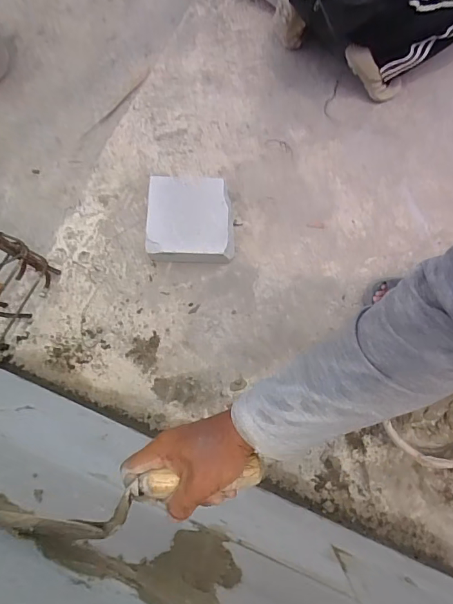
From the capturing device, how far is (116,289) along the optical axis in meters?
1.121

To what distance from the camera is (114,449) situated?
758 mm

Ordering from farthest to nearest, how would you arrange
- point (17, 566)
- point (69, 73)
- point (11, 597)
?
point (69, 73) → point (17, 566) → point (11, 597)

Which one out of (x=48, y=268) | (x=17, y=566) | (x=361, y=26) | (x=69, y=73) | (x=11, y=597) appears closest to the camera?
(x=11, y=597)

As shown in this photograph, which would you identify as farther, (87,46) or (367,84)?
(87,46)

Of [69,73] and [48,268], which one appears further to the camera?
[69,73]

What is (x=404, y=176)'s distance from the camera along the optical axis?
1.108 m

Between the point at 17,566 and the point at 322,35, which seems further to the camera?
the point at 322,35

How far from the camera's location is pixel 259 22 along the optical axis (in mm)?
1243

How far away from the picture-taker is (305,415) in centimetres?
34.5

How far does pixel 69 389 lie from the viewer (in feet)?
3.503

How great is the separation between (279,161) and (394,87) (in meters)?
0.376

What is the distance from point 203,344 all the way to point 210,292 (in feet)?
0.448

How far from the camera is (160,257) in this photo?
1.110m

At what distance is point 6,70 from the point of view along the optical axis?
1371 mm

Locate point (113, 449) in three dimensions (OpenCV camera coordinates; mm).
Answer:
(-194, 264, 753)

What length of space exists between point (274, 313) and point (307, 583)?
64.0 centimetres

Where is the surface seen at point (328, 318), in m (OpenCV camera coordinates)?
(0.273, 0.044, 1.049)

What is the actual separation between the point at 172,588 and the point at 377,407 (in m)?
0.252

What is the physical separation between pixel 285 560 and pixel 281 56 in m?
1.271

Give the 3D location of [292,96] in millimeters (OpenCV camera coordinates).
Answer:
(203, -595, 1211)

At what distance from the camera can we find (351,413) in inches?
13.06

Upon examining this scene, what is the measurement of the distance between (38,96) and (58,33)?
228mm
